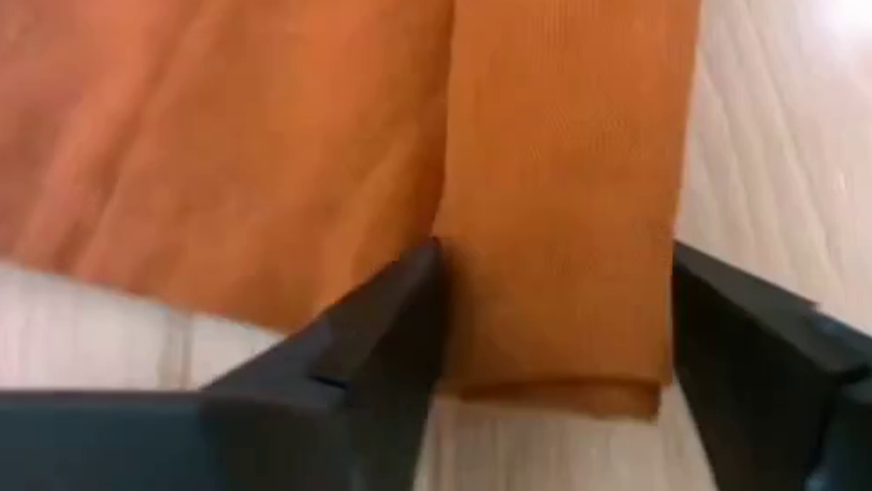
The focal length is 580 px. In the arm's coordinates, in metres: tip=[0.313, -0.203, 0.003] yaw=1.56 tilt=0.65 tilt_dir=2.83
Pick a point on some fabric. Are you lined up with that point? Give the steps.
Fabric: at (288, 56)
Spot straight below the gripper: (544, 276)
Gap right in the picture ≈ -0.050 m
Gap up in the picture ≈ 0.044 m
Picture right, in the arm's axes = (cos(yaw), sin(yaw)) = (cos(1.56), sin(1.56)) = (0.011, 1.000)
Picture up, in the arm's axes = (-sin(yaw), cos(yaw)) = (-1.000, 0.011)
Move = gap right · picture right + gap up · picture up = -0.050 · (0.011, 1.000) + 0.044 · (-1.000, 0.011) = (-0.045, -0.050) m
Target = tip + move = (0.313, -0.203) + (-0.045, -0.050) = (0.268, -0.253) m
Distance to move = √((-0.045)² + (-0.050)²) = 0.067 m
Lined up (within 0.02 m)? 0.067 ≥ 0.02, so no
